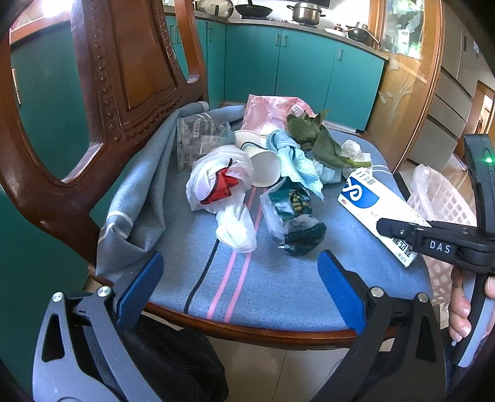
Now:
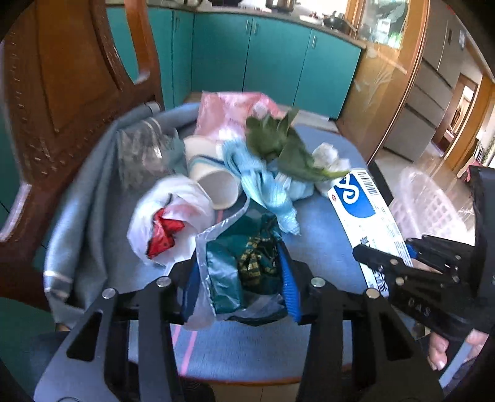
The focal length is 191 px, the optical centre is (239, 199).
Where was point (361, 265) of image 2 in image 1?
[383, 239]
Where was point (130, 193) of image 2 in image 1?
[184, 171]
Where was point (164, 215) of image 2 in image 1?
[226, 173]
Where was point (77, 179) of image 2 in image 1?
[146, 147]
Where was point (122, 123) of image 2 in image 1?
[181, 113]
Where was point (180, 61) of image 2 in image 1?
[214, 70]
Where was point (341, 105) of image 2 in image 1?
[367, 117]
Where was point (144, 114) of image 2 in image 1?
[198, 109]
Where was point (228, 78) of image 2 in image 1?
[259, 89]
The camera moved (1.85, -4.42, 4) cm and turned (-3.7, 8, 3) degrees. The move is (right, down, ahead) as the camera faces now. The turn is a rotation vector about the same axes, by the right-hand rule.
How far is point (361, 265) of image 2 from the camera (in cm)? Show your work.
In image 1: (383, 239)
Lens distortion: too large to triangulate
Depth ≈ 16.9 cm
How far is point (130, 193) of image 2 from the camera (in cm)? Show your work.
In image 1: (184, 171)
Lens distortion: too large to triangulate
Depth ≈ 20.1 cm
